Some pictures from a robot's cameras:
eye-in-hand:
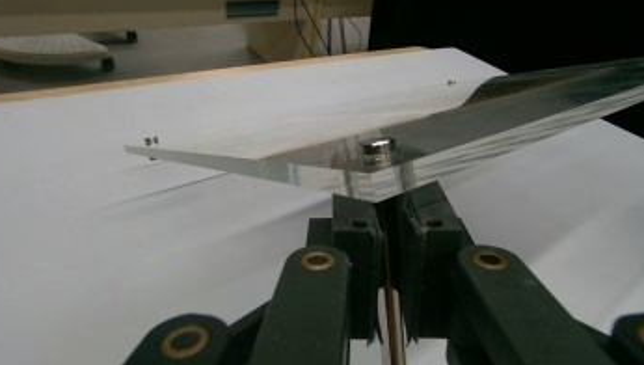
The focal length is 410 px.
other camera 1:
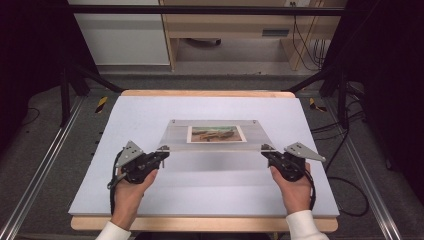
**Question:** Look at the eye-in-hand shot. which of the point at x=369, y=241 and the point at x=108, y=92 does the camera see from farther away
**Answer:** The point at x=108, y=92 is the farther one.

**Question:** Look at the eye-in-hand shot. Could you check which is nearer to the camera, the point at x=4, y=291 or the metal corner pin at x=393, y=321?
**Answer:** Looks like the metal corner pin at x=393, y=321.

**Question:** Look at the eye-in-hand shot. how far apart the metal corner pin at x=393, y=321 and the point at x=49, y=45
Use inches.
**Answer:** Looks like 74.1 inches.

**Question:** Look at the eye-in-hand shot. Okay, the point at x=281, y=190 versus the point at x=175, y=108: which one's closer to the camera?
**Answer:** The point at x=281, y=190, it seems.

